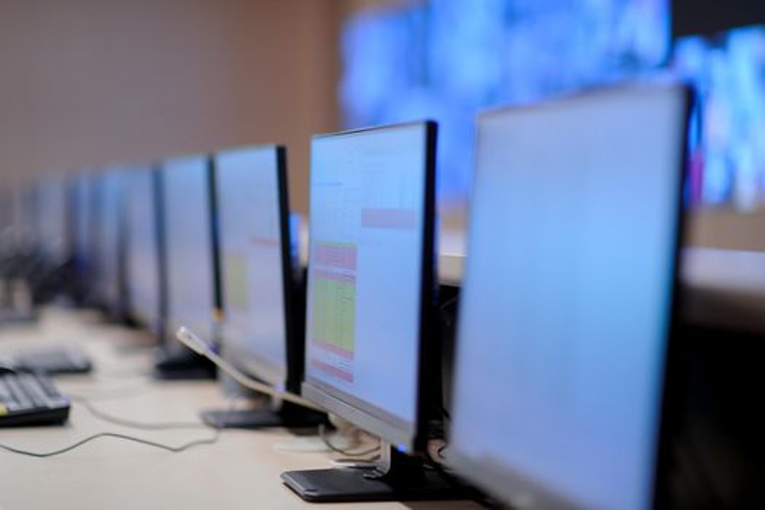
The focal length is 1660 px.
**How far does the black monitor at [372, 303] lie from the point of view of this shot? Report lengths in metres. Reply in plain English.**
Maybe 1.79 meters.

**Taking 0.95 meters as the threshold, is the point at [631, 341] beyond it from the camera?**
Yes

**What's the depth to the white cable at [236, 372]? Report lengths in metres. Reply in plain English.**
2.23 meters, roughly.

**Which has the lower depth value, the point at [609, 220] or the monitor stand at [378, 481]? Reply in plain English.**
That's the point at [609, 220].

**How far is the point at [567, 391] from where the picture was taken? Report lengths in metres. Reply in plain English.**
Close to 1.47 meters.

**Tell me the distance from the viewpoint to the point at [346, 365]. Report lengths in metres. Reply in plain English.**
1.86 meters or so.

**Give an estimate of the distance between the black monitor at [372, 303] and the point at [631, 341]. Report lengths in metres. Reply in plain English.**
0.44 meters

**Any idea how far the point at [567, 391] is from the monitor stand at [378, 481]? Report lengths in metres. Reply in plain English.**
roughly 0.47 meters

